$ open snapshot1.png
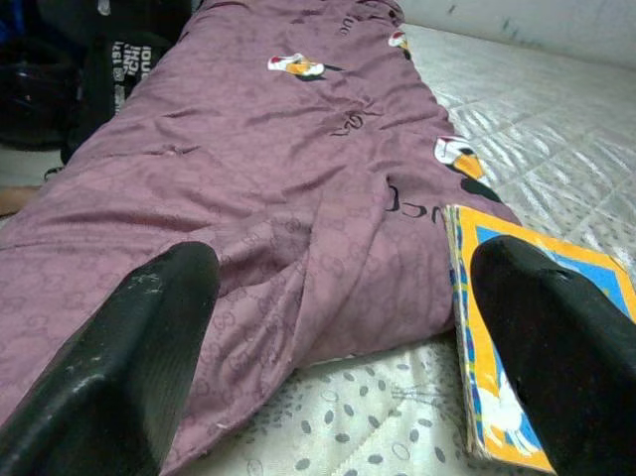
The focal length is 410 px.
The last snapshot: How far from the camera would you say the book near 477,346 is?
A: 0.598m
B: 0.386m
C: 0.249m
C
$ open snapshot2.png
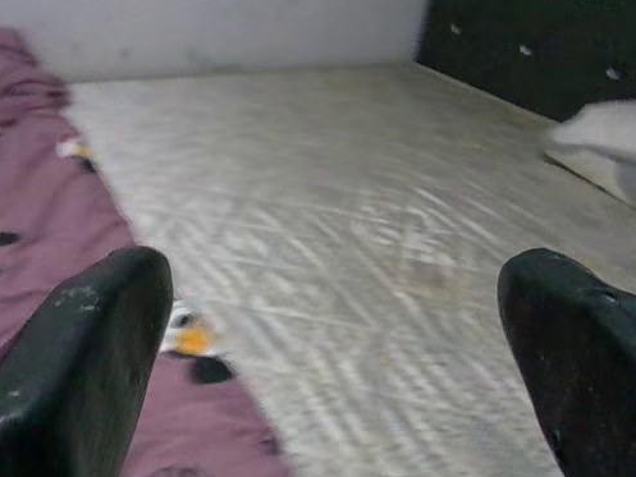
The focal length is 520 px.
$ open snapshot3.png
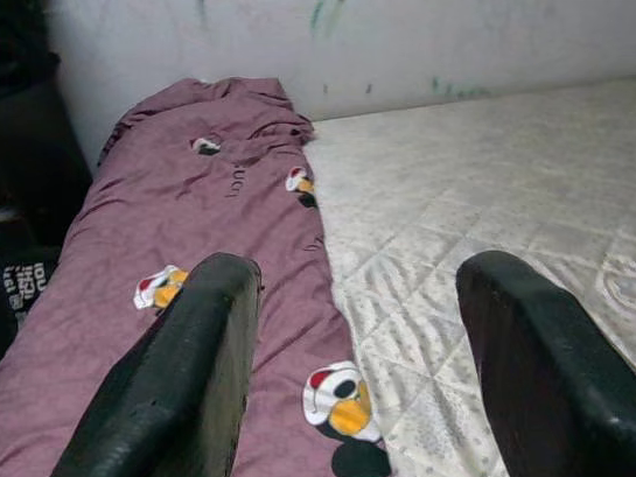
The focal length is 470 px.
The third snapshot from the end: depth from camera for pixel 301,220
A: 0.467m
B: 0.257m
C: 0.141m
B
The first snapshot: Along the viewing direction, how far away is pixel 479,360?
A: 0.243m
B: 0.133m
A
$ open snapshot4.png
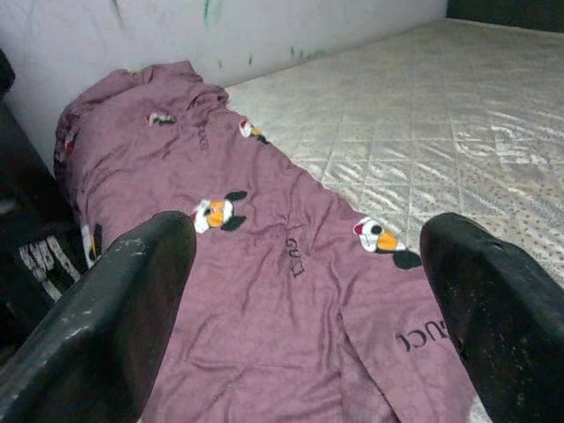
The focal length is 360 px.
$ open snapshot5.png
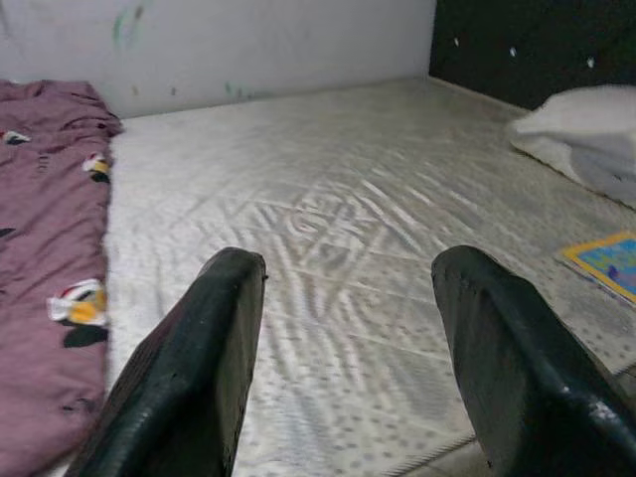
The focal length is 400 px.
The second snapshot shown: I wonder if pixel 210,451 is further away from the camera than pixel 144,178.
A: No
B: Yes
A
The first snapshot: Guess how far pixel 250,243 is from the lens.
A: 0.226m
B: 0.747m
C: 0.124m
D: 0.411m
A
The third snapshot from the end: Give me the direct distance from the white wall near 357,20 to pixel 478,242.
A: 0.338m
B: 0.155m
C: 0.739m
C
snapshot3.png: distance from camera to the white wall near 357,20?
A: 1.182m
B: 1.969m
A
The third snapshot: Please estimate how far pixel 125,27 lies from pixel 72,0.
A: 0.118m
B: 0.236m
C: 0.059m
A
